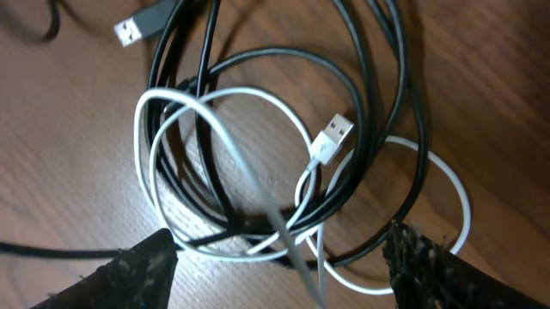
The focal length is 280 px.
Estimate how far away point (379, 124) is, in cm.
15.1
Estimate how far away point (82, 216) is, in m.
0.198
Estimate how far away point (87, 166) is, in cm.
19.3
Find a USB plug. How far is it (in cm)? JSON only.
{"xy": [325, 147], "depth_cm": 14.8}
